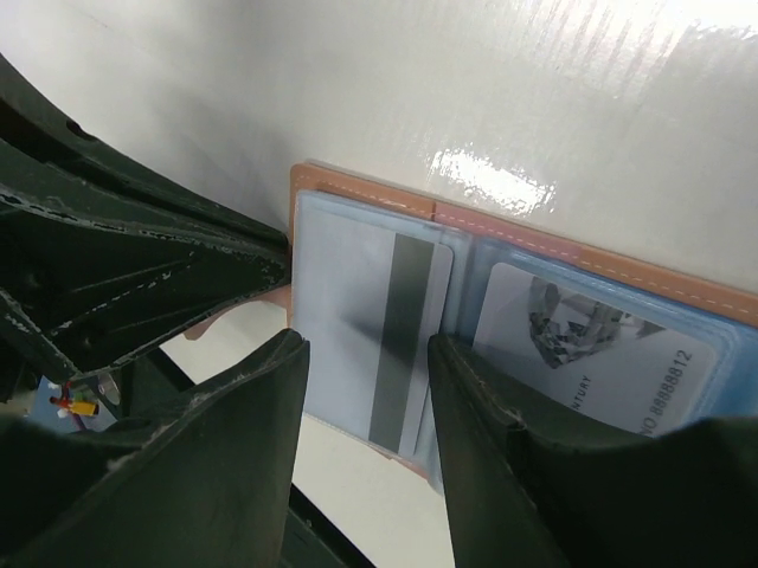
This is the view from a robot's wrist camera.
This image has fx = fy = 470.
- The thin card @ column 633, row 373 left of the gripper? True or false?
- False
